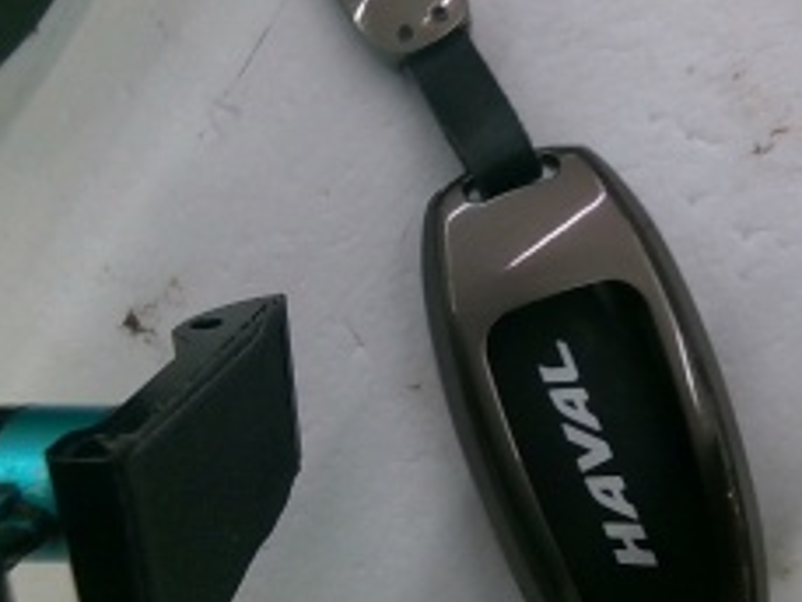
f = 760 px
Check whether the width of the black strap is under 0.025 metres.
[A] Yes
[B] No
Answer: [A] Yes
